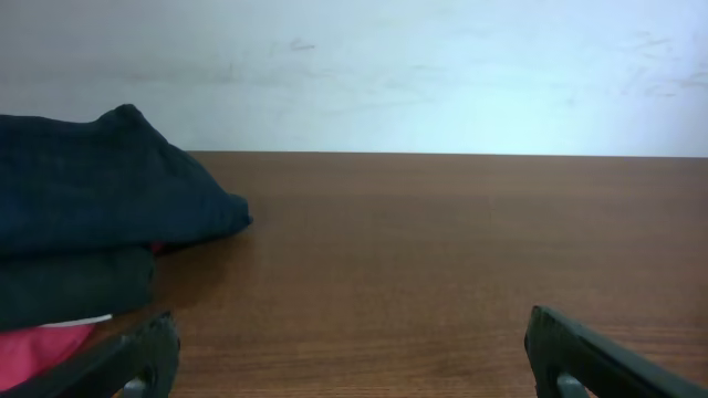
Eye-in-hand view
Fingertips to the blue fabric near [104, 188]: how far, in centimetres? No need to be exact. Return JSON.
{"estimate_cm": 26}
